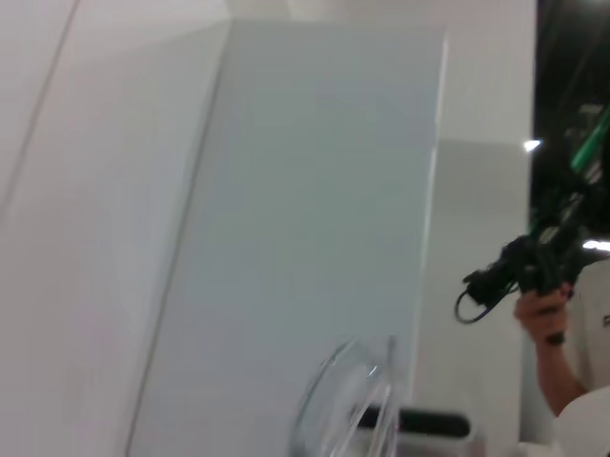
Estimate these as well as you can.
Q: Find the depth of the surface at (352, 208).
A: Roughly 0.915 meters
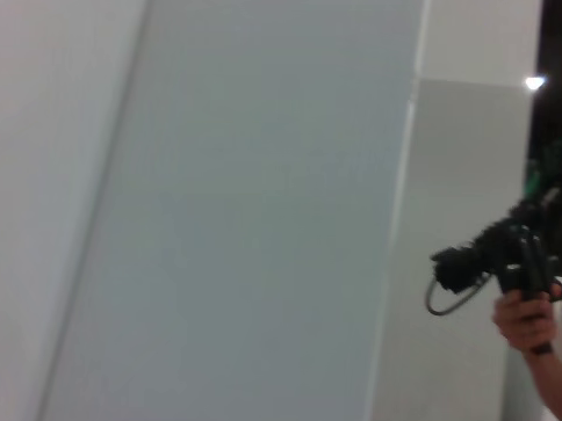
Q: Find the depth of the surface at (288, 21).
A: Roughly 0.986 meters
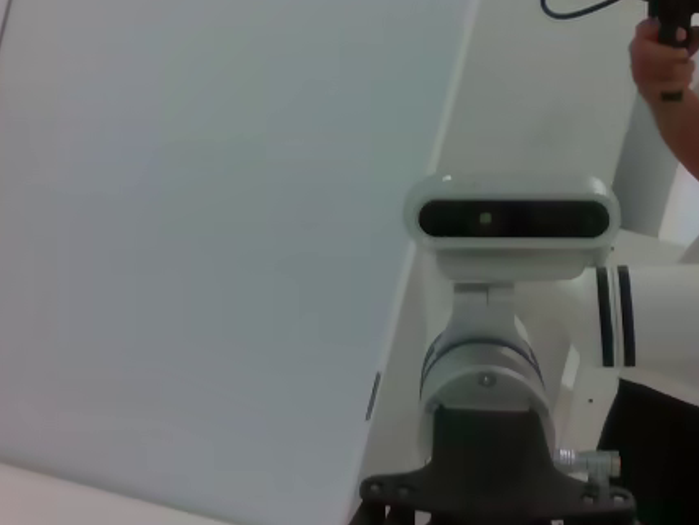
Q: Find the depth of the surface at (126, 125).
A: Roughly 0.850 meters
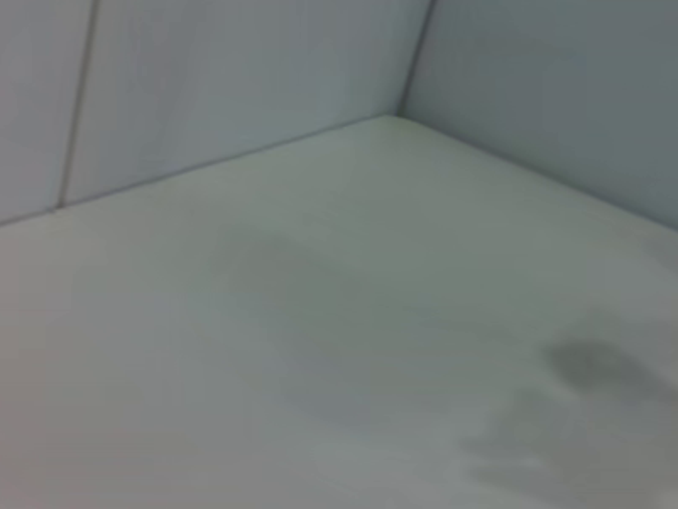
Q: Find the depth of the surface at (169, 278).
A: Roughly 0.462 meters
